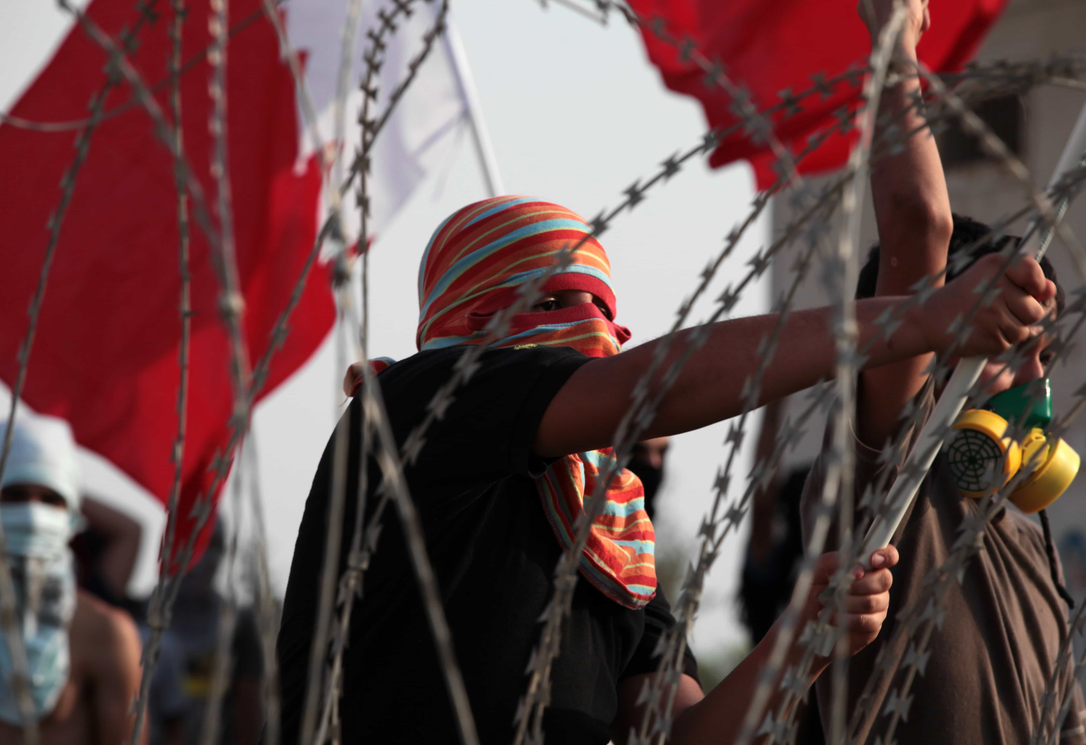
Q: For a two-finger grasp, how wide is the red and orange head wrap at (x=500, y=270)?
A: 0.7 ft
Q: How far is the red and orange head wrap at (x=500, y=270) from me, looking through this camera?
A: 6.4 ft
